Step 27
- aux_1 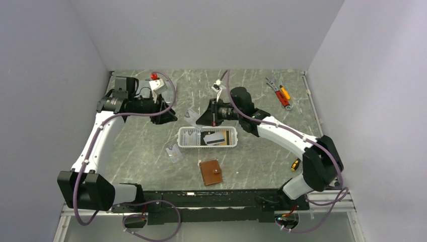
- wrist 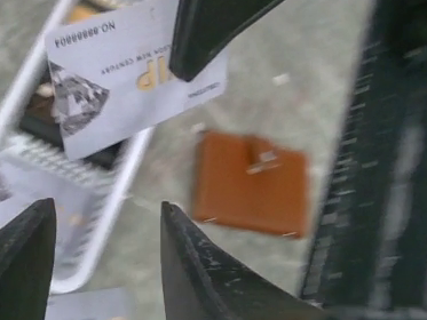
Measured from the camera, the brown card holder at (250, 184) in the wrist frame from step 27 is forty-four centimetres away.
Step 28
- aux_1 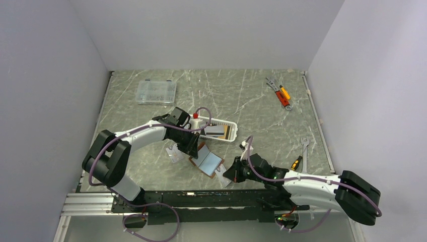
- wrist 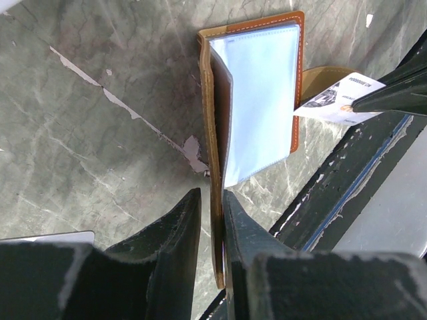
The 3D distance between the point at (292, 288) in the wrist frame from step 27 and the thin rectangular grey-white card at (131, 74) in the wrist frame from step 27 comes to thirty-one centimetres.
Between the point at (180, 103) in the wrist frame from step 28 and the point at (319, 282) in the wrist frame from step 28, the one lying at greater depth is the point at (180, 103) in the wrist frame from step 28.
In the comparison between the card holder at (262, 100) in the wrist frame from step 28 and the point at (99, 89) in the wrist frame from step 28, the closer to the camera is the point at (99, 89) in the wrist frame from step 28.
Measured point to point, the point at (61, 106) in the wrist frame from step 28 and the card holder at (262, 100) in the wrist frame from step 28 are eleven centimetres apart.
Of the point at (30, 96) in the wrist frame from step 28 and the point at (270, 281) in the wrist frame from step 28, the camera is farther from the point at (30, 96) in the wrist frame from step 28.
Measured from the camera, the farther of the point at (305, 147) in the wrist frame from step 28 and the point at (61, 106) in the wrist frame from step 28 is the point at (305, 147) in the wrist frame from step 28.
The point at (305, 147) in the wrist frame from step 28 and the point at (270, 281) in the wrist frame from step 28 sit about twenty-three centimetres from each other.
